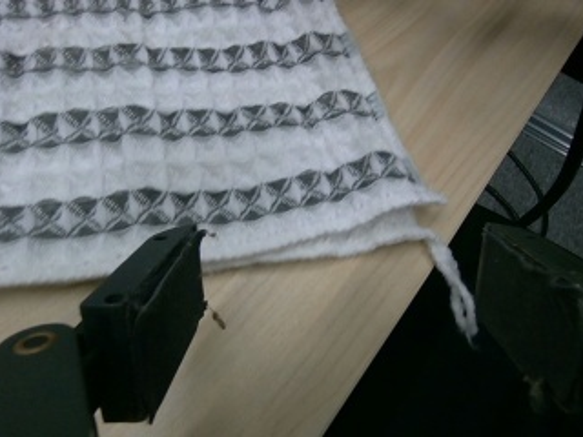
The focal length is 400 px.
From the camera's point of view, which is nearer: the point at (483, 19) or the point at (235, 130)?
Looks like the point at (235, 130).
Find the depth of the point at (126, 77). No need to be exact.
I'd say 15 cm.
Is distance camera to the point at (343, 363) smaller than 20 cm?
yes
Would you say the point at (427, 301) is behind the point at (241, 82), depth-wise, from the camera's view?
no
